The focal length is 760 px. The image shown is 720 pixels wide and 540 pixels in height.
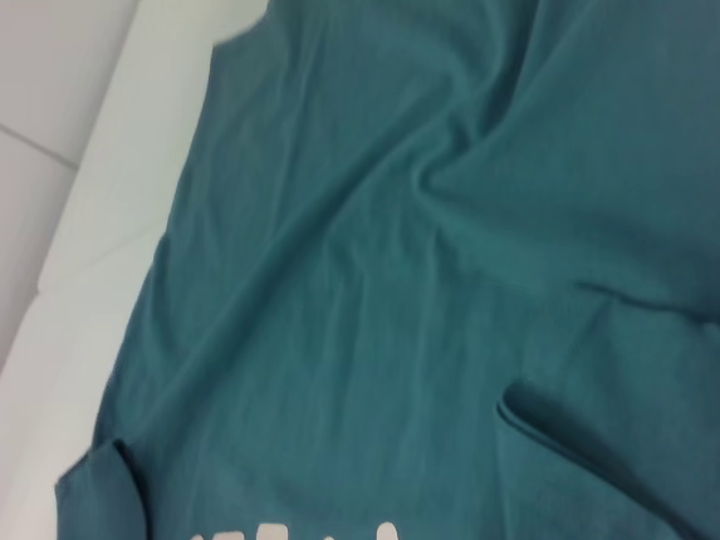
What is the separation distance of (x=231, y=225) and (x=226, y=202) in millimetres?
31

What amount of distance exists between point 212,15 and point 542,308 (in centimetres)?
63.3

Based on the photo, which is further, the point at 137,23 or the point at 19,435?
the point at 137,23

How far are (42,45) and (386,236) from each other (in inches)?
32.50

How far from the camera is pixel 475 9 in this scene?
41.6 centimetres

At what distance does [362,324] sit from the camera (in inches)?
14.97

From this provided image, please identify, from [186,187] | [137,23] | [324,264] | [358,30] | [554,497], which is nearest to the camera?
[554,497]

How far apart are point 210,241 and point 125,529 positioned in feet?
0.674

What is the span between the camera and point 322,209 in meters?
0.448

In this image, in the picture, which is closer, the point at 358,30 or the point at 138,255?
the point at 358,30

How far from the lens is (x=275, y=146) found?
0.549 m

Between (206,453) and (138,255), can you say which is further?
(138,255)

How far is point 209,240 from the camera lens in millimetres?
570

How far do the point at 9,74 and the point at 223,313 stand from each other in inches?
27.58

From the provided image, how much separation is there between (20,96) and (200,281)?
610mm

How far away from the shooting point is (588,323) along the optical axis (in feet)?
0.899

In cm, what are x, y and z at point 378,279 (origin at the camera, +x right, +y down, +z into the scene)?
(1.0, 0.5, 38.5)

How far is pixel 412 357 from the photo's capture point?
0.341 meters

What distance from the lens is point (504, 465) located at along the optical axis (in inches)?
10.89

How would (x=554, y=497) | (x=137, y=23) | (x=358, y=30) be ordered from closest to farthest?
(x=554, y=497) → (x=358, y=30) → (x=137, y=23)

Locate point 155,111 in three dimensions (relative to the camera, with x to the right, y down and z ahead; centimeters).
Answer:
(-22.1, -17.2, 83.2)

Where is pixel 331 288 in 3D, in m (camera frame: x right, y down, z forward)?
(-0.016, 0.010, 0.415)

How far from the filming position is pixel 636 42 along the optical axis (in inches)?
12.44
